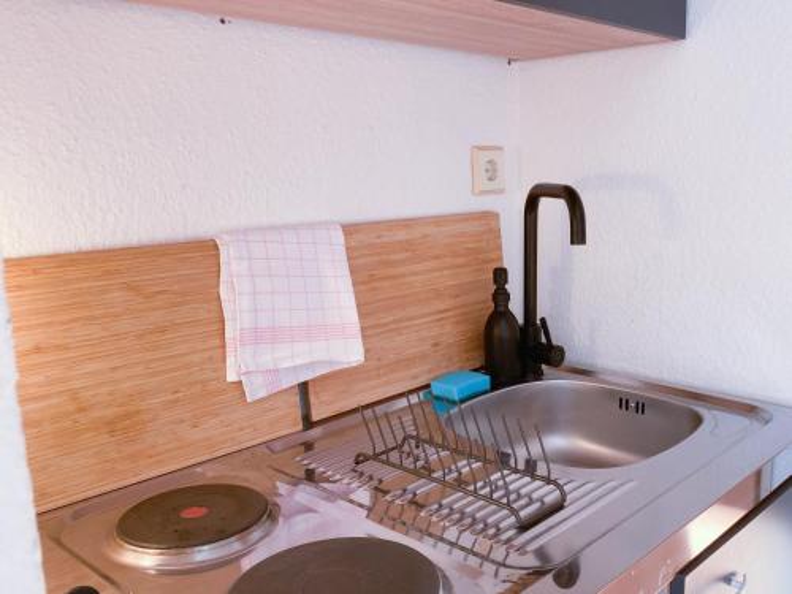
1. How long do you think the black bottle at pixel 502,336 is (m)? Just the number.
0.21
